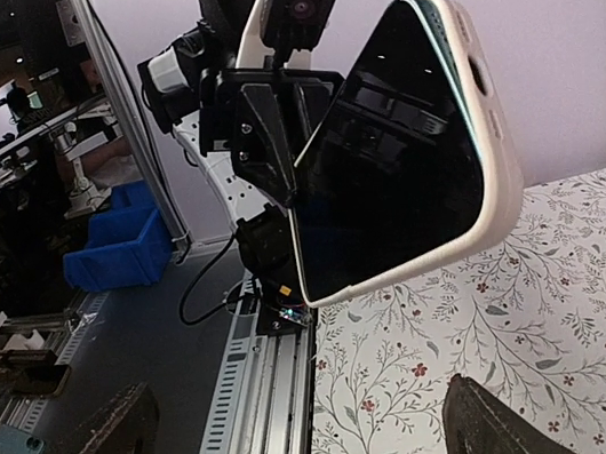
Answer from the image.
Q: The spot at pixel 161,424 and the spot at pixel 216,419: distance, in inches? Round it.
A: The distance is about 3 in.
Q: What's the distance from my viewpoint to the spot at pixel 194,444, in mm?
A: It's roughly 428 mm from the lens.
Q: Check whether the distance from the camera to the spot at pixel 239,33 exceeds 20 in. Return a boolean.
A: False
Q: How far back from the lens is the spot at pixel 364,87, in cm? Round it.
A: 13 cm from the camera.
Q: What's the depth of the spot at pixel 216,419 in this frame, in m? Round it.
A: It's 0.46 m away.
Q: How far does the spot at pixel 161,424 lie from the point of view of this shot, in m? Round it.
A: It's about 0.46 m away.
